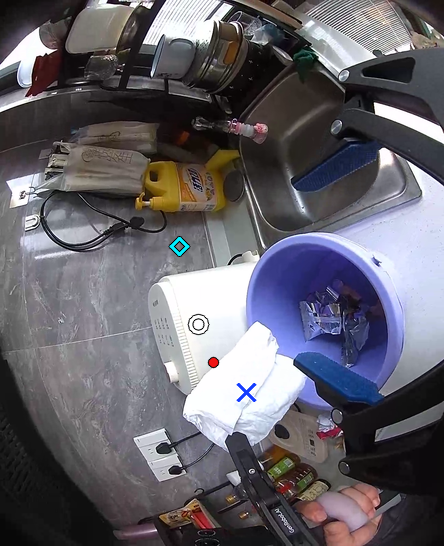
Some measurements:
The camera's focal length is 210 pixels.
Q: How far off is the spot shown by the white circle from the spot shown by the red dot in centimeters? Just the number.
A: 5.7
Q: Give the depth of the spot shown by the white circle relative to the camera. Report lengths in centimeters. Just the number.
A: 26.7
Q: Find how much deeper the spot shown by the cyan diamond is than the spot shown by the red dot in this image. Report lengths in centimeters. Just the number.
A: 27.0
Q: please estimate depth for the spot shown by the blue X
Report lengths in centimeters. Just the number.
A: 14.5
